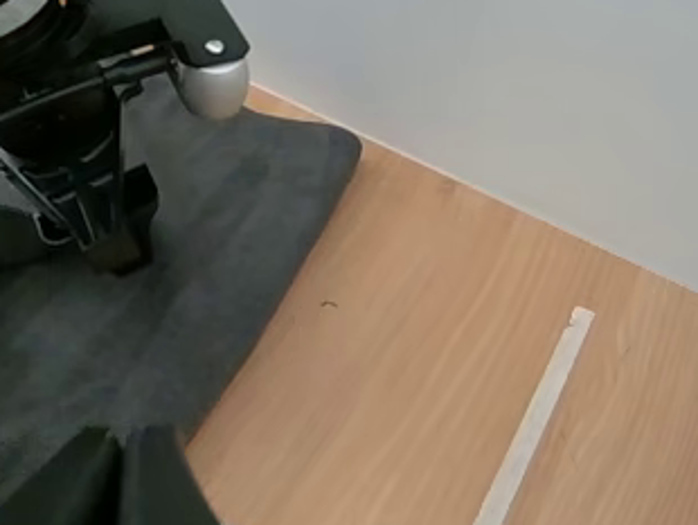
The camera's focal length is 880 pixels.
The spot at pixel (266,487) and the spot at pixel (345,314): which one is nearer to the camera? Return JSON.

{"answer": "spot at pixel (266,487)"}

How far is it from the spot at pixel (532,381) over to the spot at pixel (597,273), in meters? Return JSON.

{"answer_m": 0.105}

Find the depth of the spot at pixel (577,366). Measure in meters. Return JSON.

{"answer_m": 0.514}

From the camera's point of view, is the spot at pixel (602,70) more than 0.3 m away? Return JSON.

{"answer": true}

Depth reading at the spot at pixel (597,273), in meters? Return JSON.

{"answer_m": 0.569}

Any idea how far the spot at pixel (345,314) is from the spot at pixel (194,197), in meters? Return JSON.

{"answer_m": 0.123}

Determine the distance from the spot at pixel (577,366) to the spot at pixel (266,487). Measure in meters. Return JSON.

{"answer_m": 0.196}

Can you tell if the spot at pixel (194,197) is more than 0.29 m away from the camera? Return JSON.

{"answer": true}

